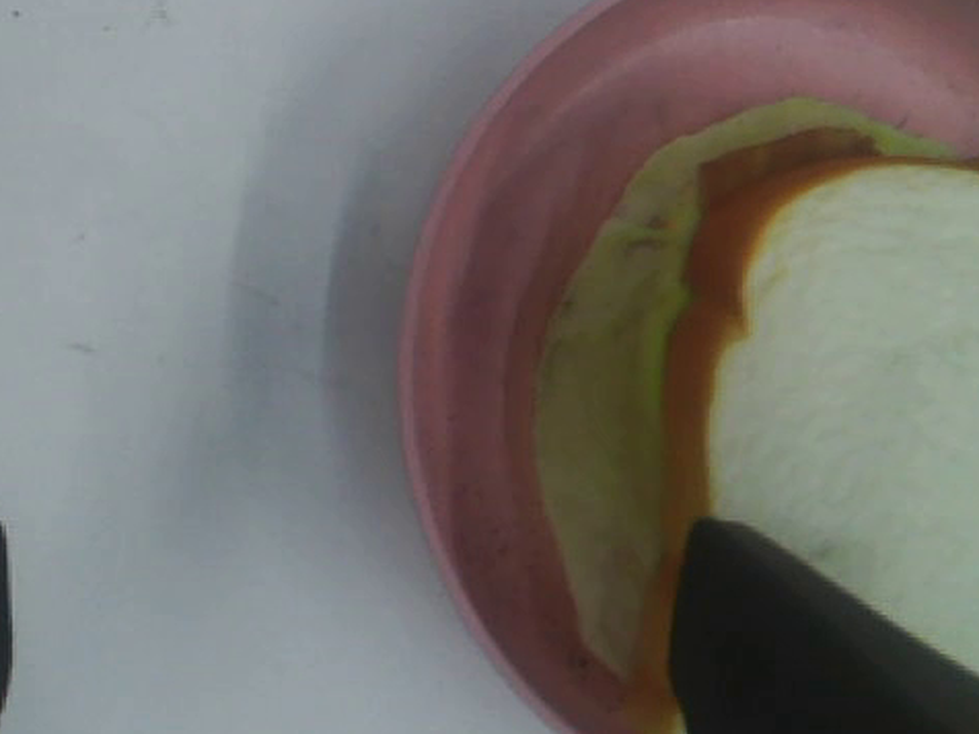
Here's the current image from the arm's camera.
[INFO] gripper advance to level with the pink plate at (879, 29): 16 cm
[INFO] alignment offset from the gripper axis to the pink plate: right: 14 cm and up: 5 cm
